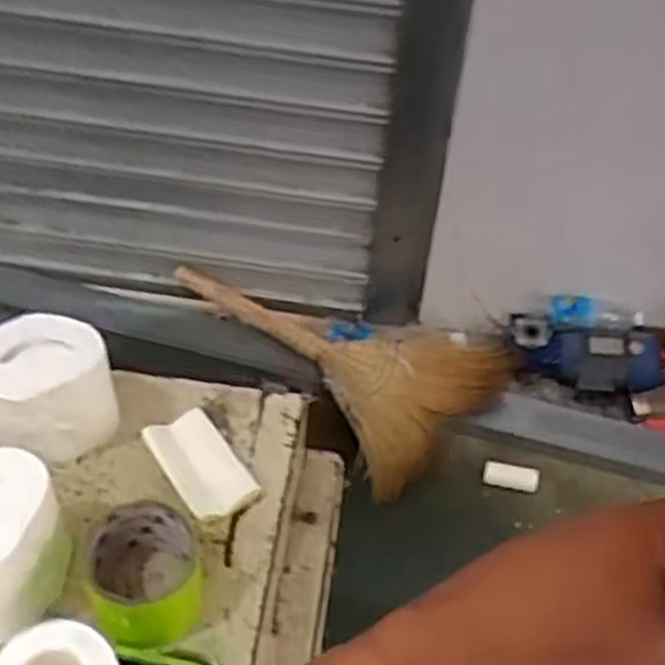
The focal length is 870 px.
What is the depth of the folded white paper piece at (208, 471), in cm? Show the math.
Endpoints: (172, 421), (236, 513)
Physical size ≈ 9.7 cm
Apparent size = √((236 − 172)² + (513 − 421)²) = 112 px
Distance from the camera = focal length × physical size / apparent size = 870 × 9.7 / 112 = 75.3 cm
